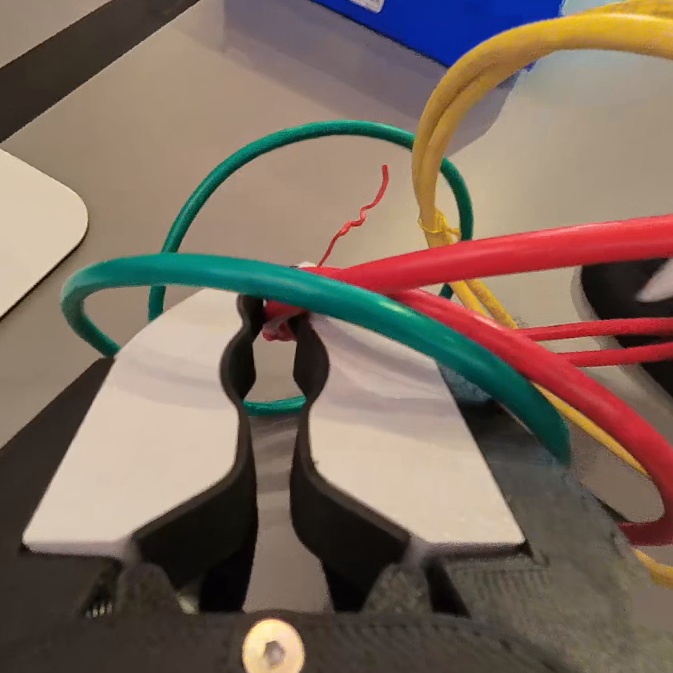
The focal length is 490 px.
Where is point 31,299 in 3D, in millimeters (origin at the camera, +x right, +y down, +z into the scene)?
(-154, -19, 228)

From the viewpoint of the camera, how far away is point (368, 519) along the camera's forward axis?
2.67 inches

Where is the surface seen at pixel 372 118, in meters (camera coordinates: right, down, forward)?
(0.023, -0.164, 0.365)

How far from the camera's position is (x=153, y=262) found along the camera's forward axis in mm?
84

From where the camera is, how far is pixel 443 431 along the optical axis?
8.2 centimetres

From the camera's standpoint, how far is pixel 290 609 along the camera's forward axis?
0.204m

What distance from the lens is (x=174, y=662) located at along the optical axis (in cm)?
4.8

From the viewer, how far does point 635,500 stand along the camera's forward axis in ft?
0.910

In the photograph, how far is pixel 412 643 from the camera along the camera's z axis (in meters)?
0.053

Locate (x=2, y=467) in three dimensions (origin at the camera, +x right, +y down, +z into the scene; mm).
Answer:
(-50, 19, 68)

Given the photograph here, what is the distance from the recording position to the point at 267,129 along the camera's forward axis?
33.0 centimetres

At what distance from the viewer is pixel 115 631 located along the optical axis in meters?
0.050
